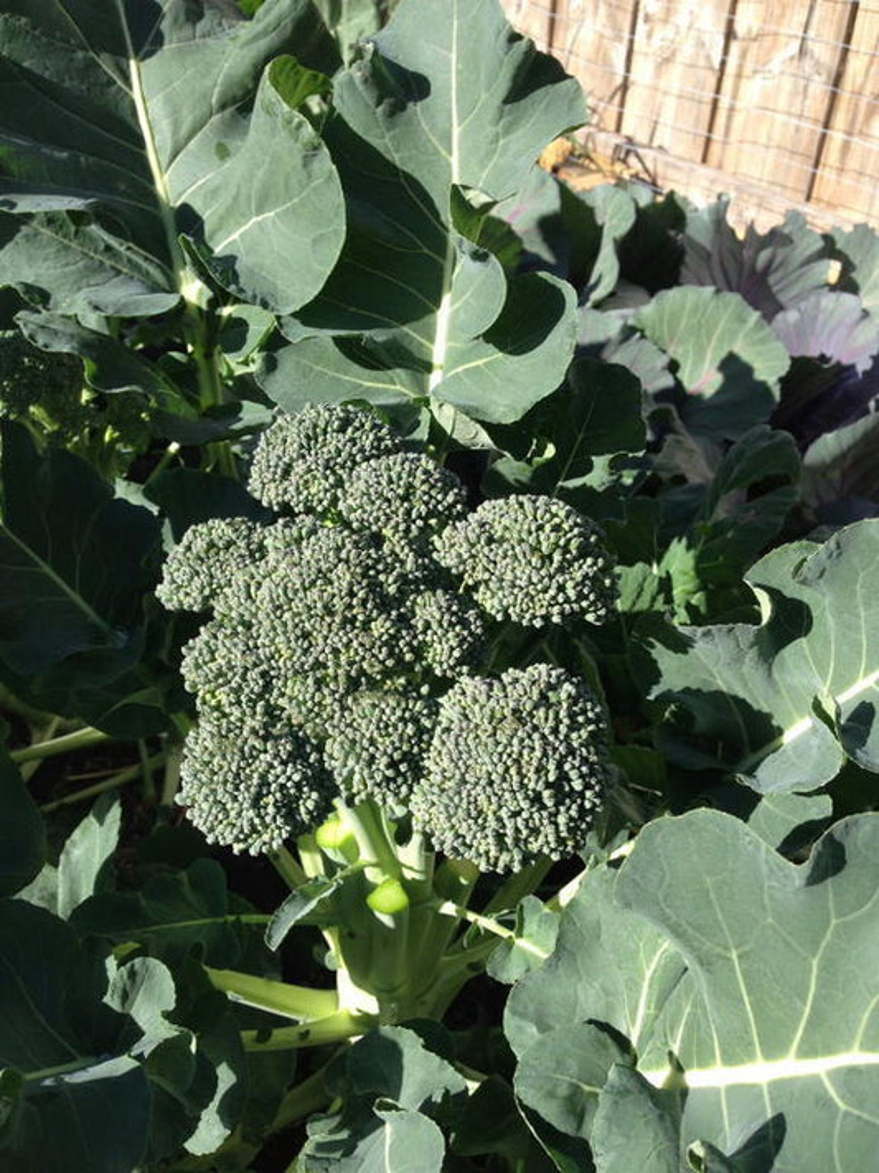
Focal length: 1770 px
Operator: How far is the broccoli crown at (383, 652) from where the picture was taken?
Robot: 57.0 cm
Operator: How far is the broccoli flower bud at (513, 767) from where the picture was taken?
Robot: 54.9 cm
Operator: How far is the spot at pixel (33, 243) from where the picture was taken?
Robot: 68.4 cm
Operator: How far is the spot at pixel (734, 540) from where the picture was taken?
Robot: 69.6 cm
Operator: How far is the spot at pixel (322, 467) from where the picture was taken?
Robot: 60.7 cm
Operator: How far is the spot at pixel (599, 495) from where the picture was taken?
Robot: 67.6 cm
